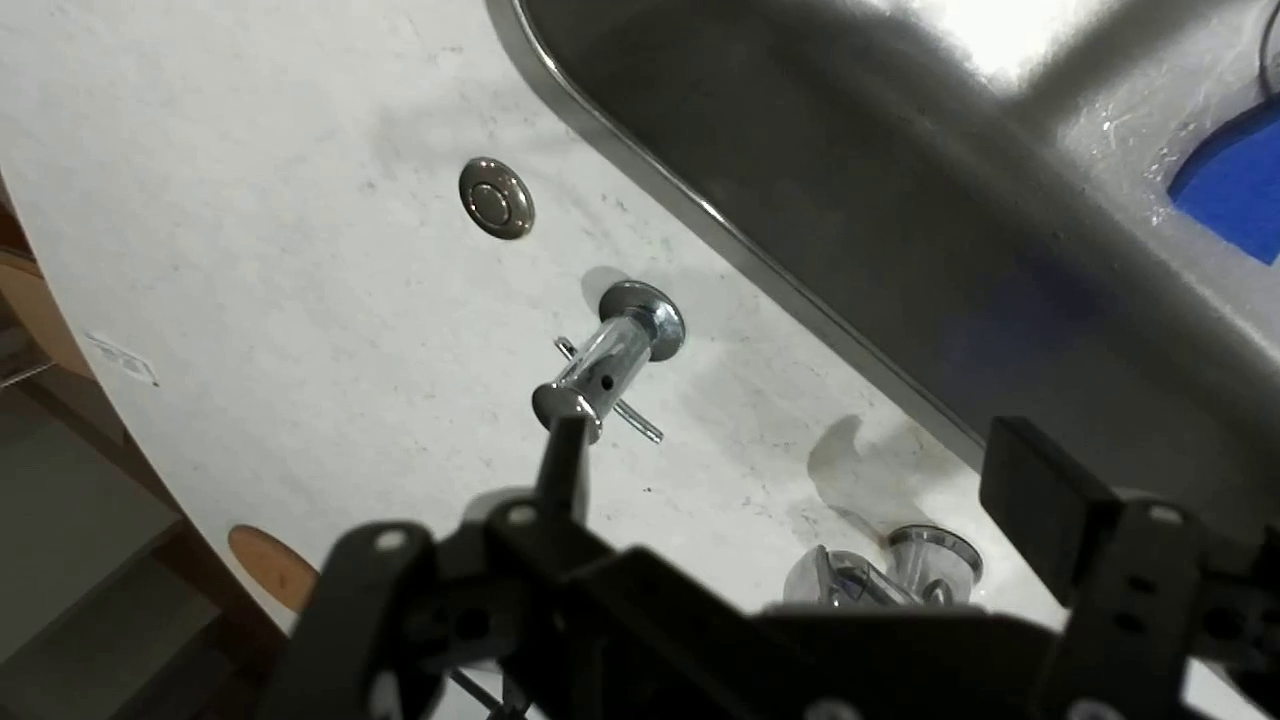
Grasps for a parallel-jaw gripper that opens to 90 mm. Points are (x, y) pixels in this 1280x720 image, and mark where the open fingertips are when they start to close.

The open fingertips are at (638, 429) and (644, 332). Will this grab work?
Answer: No

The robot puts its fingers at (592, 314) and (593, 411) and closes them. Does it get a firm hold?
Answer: Yes

